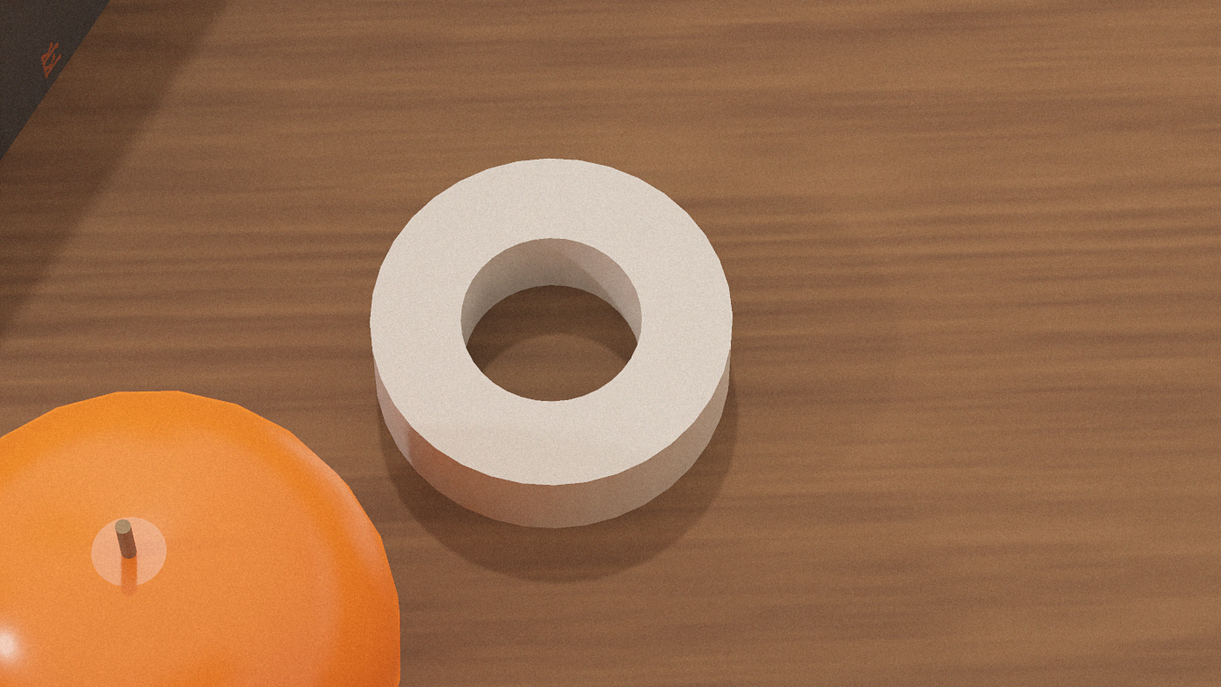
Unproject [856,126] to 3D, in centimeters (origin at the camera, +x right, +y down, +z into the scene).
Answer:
(4.5, -4.0, 86.3)

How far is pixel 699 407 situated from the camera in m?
0.82

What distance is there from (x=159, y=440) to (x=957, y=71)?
0.19 meters

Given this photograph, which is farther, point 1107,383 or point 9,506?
point 1107,383

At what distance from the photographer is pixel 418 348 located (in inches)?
32.37

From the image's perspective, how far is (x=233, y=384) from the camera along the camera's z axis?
84.0 cm

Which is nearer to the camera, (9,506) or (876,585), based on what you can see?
(9,506)

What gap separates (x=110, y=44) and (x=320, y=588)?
0.16 meters

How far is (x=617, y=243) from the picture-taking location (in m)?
0.83

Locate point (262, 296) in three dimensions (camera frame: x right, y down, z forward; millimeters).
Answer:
(-63, -8, 848)

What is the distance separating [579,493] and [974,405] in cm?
7.6

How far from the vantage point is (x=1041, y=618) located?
2.694ft

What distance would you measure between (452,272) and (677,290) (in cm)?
4.0

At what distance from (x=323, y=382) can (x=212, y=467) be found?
3.50 inches

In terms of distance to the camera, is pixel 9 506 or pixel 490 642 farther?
pixel 490 642

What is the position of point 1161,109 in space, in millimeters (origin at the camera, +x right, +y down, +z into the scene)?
(102, -43, 864)

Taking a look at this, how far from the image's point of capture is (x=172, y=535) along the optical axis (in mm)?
744

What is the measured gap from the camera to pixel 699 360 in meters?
0.82

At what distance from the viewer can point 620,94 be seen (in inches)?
34.08

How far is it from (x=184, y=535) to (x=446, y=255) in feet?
0.34

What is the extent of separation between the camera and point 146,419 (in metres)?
0.76
